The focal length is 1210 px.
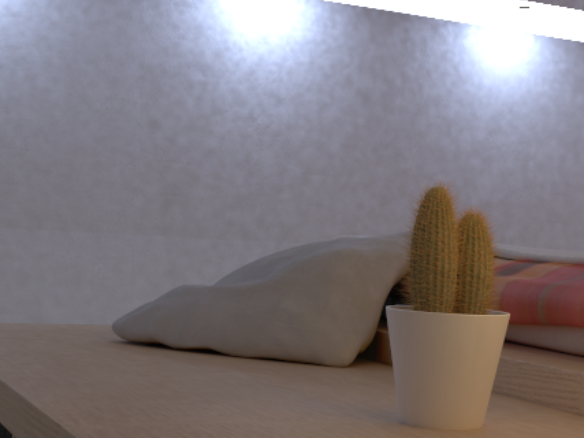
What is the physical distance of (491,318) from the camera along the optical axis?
4.35 ft

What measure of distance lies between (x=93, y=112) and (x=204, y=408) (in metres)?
2.58

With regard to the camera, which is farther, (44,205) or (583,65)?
(583,65)

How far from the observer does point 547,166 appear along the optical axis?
14.9ft

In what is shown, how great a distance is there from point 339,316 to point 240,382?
0.33m

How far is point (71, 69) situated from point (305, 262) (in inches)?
79.1

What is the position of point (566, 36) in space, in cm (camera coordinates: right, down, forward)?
(104, -69, 455)

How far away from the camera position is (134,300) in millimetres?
3946

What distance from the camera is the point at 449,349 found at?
4.33ft

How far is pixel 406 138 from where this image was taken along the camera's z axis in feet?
14.1

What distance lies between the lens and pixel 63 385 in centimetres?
157

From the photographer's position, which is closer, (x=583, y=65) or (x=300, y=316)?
(x=300, y=316)

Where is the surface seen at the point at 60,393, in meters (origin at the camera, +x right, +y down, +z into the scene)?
(-0.28, 0.21, 1.50)

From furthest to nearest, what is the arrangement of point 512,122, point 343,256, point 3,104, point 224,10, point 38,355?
point 512,122, point 224,10, point 3,104, point 343,256, point 38,355

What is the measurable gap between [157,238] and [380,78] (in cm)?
97

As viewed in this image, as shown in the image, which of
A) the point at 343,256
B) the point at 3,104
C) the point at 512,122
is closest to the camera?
the point at 343,256

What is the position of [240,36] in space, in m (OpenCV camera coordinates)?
(-0.17, -0.60, 4.07)

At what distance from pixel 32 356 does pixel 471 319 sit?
83 centimetres

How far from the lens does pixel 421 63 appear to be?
432 cm

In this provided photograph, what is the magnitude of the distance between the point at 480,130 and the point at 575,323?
9.18 feet

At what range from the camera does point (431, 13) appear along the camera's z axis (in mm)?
4336

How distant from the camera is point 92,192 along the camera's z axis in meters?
3.89

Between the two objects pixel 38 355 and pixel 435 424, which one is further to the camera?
pixel 38 355
